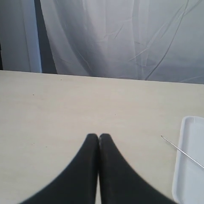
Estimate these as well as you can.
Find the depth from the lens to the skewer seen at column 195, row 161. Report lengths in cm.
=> 38.7
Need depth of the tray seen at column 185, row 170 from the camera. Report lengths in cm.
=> 37.0
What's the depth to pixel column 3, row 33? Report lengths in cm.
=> 89.3
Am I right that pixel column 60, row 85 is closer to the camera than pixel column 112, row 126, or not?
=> No
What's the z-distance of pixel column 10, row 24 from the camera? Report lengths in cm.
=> 89.4
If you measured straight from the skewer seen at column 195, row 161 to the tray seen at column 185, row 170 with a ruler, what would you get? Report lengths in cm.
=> 3.2
